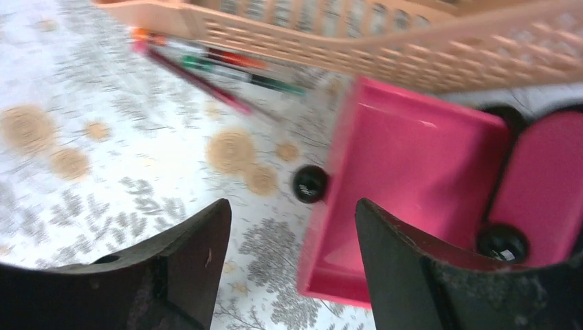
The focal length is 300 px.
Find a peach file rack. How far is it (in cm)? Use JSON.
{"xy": [492, 44], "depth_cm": 15.3}
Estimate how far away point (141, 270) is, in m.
0.064
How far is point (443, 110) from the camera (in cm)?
22.5
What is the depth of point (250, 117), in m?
0.288
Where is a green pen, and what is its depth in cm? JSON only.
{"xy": [193, 62], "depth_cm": 26.4}
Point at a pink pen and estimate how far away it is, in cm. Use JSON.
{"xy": [140, 47], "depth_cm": 25.5}
